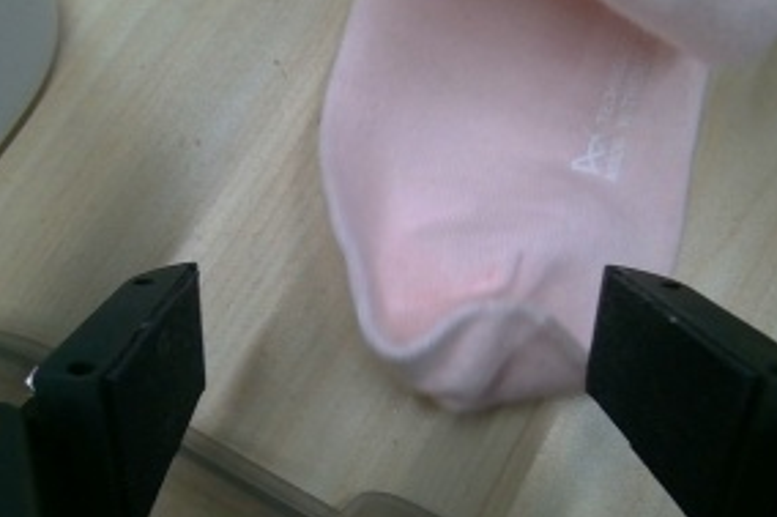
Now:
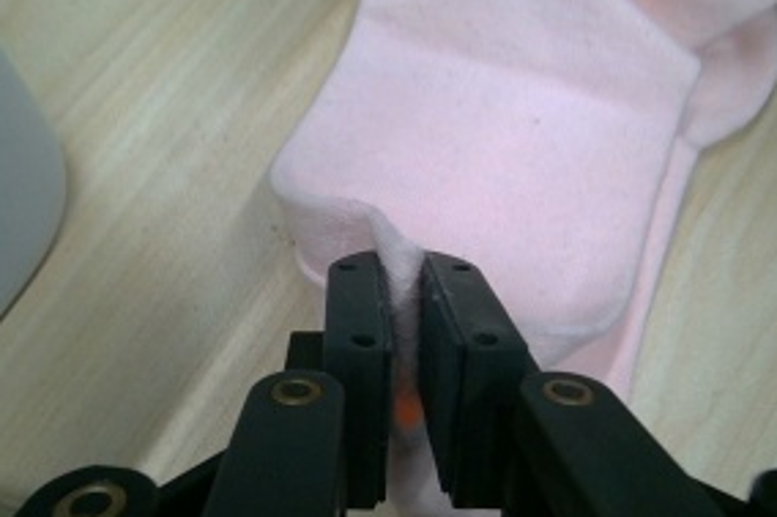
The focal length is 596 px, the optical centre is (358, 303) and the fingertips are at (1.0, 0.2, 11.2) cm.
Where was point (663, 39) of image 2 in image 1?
out of view
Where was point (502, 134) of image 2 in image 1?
out of view
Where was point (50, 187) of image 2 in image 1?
[42, 19]
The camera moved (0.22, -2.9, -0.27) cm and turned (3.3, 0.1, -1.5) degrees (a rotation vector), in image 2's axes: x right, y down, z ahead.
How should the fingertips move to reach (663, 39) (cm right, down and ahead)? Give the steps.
Match in image 1: out of view, so can't triangulate
Depth ≈ 13.5 cm
Right of the camera = (x − centre x) × depth ÷ focal length = (663 − 358) × 13.5 ÷ 596 = 6.9 cm
Down from the camera = (y − centre y) × depth ÷ focal length = (39 − 303) × 13.5 ÷ 596 = -6.0 cm
Offset = (right, down, depth) − fingertips = (6.9, -6.0, 13.5) − (1.0, 0.2, 11.2) = (5.9, -6.2, 2.3) cm
Between the fingers? no
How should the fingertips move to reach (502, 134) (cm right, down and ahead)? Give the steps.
Match in image 1: out of view, so can't triangulate
Depth ≈ 13.3 cm
Right of the camera = (x − centre x) × depth ÷ focal length = (502 − 358) × 13.3 ÷ 596 = 3.2 cm
Down from the camera = (y − centre y) × depth ÷ focal length = (134 − 303) × 13.3 ÷ 596 = -3.8 cm
Offset = (right, down, depth) − fingertips = (3.2, -3.8, 13.3) − (1.0, 0.2, 11.2) = (2.2, -4.0, 2.1) cm
Between the fingers? no
